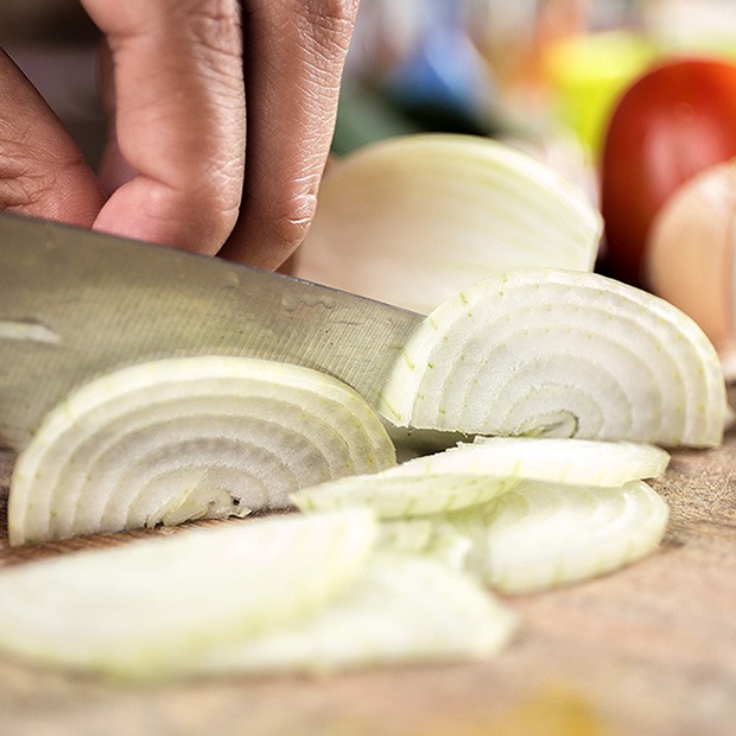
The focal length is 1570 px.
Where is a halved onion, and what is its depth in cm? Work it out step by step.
Location: (190, 445)
Edge pixels: (12, 481), (372, 413)
Size in the image = √((372 - 12)² + (481 - 413)²) = 366 px
Actual size ≈ 6.5 cm
Depth = focal length · actual size / size in the image = 1570 · 6.5 / 366 = 27.9 cm
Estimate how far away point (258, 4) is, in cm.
29.3
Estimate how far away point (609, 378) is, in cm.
31.3
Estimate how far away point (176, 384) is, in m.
0.274
